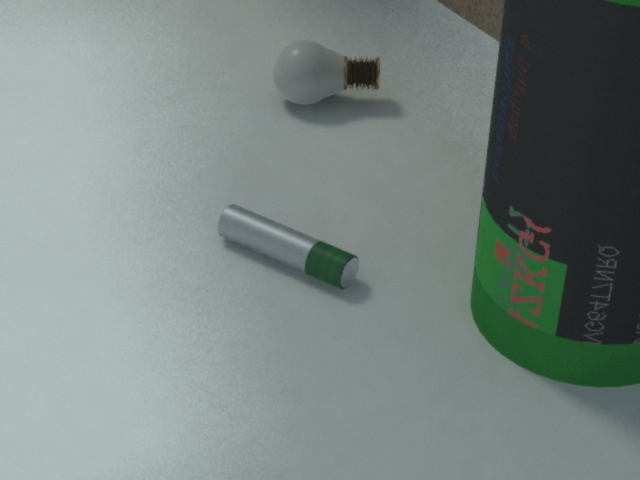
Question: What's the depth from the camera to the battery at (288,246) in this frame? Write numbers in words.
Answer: fifteen inches

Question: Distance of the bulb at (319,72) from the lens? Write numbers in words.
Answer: eighteen inches

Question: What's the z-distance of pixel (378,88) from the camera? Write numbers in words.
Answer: eighteen inches

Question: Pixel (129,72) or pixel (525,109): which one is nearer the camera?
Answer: pixel (525,109)

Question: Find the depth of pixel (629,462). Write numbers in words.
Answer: thirteen inches

